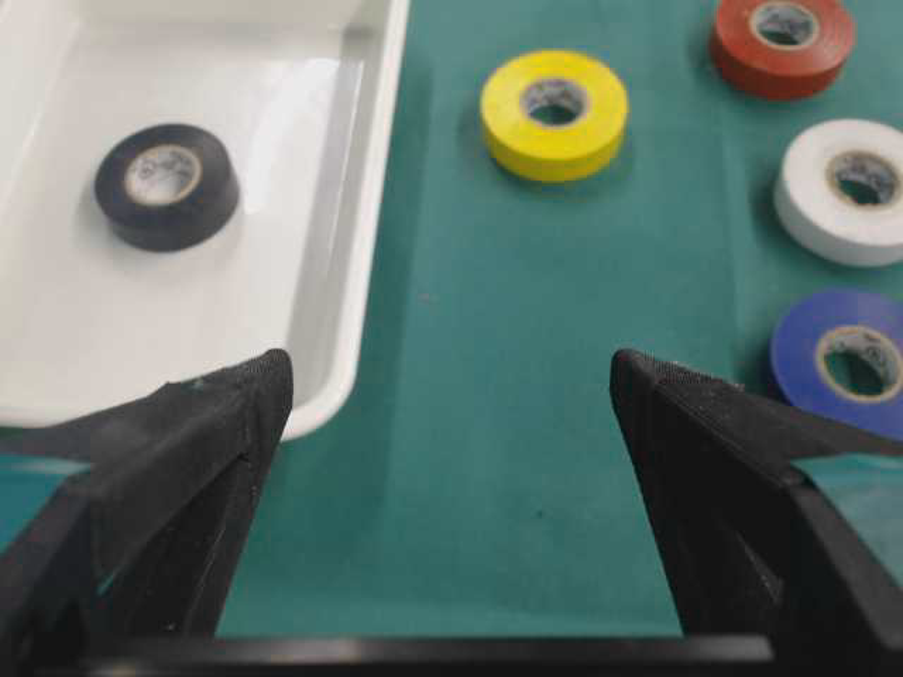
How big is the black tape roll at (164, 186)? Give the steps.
Actual span: about 6.4 cm
Opposite edges: (109, 217), (228, 158)
Span in the image = sqrt((228 - 109)^2 + (217 - 158)^2) = 133 px
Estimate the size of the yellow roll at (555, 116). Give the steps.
Actual span: about 7.3 cm
Opposite edges: (483, 116), (627, 116)
Span in the image = 627 - 483 = 144 px
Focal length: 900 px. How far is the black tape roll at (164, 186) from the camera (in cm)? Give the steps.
Depth = focal length * actual span / span in the image = 900 * 6.4 / 133 = 43.3 cm
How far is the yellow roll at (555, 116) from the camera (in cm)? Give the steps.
Depth = focal length * actual span / span in the image = 900 * 7.3 / 144 = 45.6 cm
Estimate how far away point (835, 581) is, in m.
0.089
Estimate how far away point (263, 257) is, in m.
0.441
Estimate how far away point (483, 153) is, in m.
0.471
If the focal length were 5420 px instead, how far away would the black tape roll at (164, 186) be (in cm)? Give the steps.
Depth = focal length * actual span / span in the image = 5420 * 6.4 / 133 = 260.8 cm
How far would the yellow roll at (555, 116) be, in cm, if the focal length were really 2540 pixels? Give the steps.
Depth = focal length * actual span / span in the image = 2540 * 7.3 / 144 = 128.8 cm
